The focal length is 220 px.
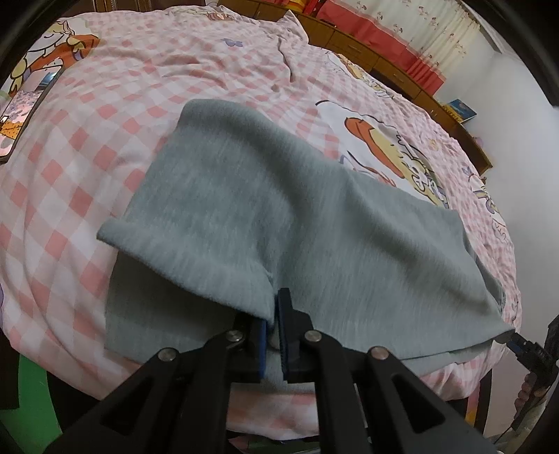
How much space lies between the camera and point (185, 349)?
94 mm

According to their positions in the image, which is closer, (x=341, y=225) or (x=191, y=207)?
(x=191, y=207)

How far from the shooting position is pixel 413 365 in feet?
0.413

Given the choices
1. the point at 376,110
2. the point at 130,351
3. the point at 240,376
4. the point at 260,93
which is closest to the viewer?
the point at 240,376

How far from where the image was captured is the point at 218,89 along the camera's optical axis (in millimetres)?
207

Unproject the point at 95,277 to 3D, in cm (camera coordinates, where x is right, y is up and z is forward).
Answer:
(-10.2, -2.3, 9.3)

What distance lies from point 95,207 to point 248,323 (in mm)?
117

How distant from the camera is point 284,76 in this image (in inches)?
11.91

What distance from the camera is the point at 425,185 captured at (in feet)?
0.903

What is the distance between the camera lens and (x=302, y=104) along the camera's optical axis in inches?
10.86

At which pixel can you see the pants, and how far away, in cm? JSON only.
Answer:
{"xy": [279, 217], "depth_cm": 13.0}

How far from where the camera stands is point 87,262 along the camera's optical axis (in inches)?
3.62

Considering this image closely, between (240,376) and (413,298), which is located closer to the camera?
(240,376)

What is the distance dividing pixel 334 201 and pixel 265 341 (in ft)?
0.336

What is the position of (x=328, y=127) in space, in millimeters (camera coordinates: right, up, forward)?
(76, 145, 247)

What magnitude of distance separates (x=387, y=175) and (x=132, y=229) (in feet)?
0.859

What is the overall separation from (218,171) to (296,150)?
55mm

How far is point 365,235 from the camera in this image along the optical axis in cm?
14.6
